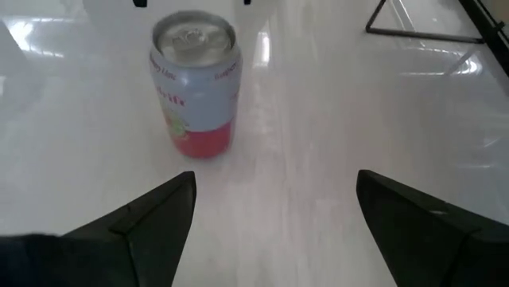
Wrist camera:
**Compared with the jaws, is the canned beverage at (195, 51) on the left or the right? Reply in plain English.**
Left, no doubt.

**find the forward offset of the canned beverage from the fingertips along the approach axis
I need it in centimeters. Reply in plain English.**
The canned beverage is 7.5 centimeters ahead.

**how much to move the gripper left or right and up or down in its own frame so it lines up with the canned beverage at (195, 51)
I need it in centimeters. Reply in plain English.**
Shift 4.7 centimeters left and 5.2 centimeters up.

